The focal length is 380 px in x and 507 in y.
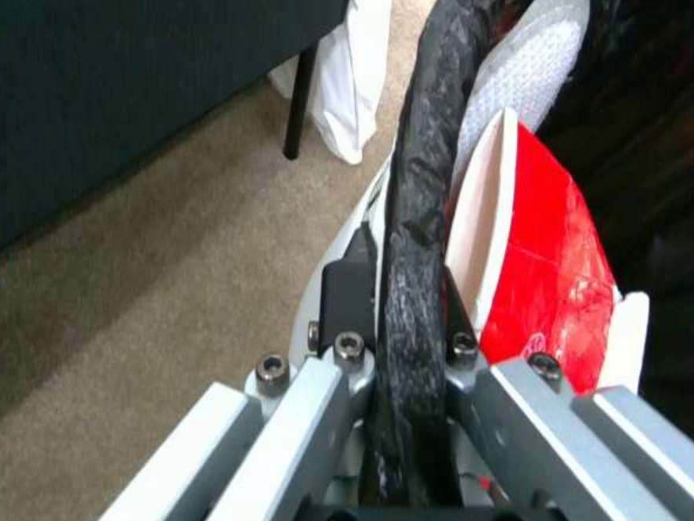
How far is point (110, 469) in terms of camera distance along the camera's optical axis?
0.38 meters

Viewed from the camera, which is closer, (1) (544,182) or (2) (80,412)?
(1) (544,182)

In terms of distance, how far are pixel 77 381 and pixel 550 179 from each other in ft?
1.52

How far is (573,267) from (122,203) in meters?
0.53

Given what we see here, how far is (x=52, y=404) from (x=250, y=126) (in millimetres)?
399

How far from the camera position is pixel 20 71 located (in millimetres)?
213

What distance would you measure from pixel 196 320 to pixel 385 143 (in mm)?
424

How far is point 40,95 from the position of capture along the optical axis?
0.747 ft

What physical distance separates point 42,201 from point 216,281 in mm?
246

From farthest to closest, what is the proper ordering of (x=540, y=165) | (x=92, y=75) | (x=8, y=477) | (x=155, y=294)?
(x=155, y=294) > (x=8, y=477) > (x=92, y=75) > (x=540, y=165)

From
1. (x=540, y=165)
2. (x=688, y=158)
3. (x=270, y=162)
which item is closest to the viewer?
(x=540, y=165)

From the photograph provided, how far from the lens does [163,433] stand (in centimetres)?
40.9

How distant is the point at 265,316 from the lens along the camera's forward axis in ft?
1.65

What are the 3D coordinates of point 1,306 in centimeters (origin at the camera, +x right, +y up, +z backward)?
(-37.9, -3.8, -41.0)

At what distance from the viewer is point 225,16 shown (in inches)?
12.65

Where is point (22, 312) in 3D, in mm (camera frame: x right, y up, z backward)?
(-359, -43, -414)

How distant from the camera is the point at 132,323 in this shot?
1.469 ft

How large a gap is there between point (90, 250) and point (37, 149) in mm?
258

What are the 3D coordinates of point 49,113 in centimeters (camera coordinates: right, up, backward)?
(-18.9, 7.0, -23.8)

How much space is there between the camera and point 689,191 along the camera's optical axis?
0.20m

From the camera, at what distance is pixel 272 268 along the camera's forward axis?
53.9 cm

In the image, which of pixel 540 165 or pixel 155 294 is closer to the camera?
pixel 540 165

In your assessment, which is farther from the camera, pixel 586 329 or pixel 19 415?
pixel 19 415
